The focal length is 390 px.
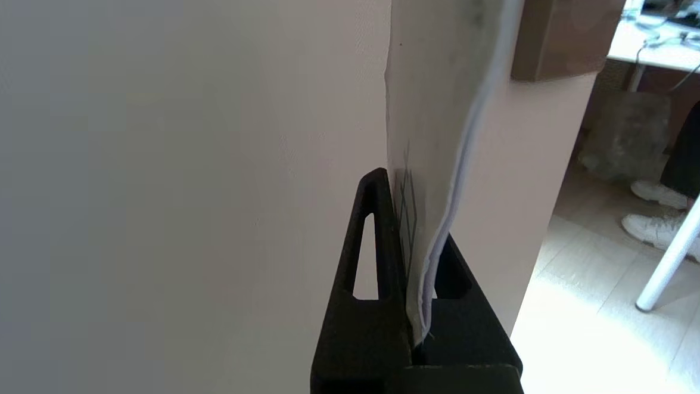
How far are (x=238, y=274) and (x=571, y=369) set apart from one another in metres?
1.056

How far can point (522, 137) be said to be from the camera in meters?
0.315

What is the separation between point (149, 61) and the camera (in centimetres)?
18.6

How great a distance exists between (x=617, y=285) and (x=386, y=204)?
1399 millimetres

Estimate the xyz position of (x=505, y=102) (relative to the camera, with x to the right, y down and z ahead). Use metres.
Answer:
(0.115, -0.070, 0.286)

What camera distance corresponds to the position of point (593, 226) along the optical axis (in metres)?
1.412

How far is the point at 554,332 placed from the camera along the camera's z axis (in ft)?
3.572

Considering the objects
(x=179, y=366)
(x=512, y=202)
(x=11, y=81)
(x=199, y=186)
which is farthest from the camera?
(x=512, y=202)

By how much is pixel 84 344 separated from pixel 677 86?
1.873 m

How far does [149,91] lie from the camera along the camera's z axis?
0.192 metres

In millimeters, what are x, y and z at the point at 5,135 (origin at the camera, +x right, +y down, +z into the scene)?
(-156, -28, 177)

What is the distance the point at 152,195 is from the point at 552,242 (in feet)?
4.656

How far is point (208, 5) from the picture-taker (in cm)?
18.4

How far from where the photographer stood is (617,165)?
1.535 metres

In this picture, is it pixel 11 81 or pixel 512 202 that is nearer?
pixel 11 81

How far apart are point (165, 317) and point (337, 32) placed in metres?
0.216

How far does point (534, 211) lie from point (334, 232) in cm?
21.5

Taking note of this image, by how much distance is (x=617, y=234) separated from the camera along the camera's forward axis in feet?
4.503

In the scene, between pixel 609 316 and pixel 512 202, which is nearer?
pixel 512 202

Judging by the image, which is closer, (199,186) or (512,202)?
(199,186)

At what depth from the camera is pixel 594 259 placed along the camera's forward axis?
50.77 inches

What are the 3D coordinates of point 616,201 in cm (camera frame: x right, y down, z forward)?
(105.6, 1.6, 151.8)

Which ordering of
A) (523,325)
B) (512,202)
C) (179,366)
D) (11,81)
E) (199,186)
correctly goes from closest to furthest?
(11,81) → (199,186) → (179,366) → (512,202) → (523,325)
